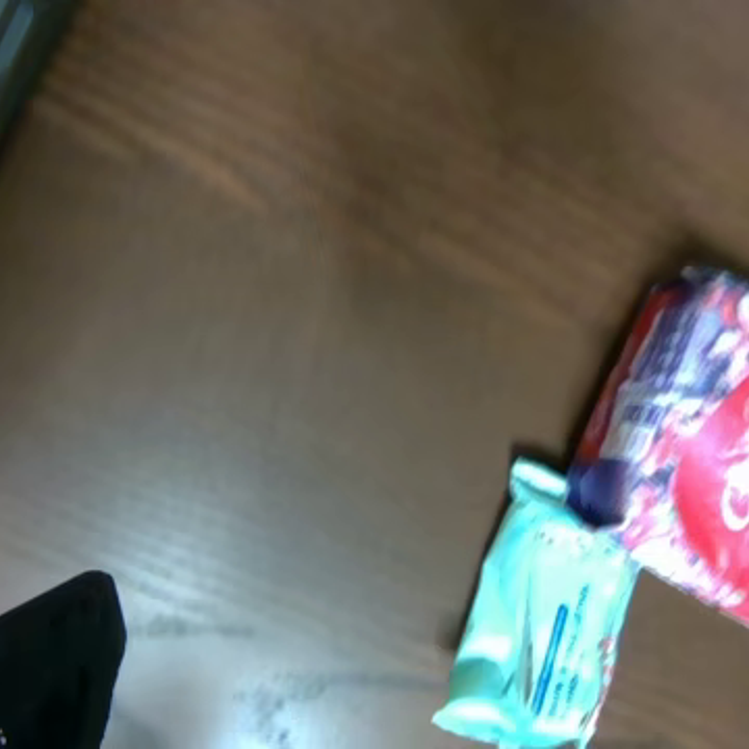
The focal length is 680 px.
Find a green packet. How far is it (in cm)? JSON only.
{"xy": [531, 673], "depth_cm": 29.4}
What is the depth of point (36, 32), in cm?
25.2
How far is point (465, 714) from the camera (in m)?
0.291
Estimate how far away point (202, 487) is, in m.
0.303
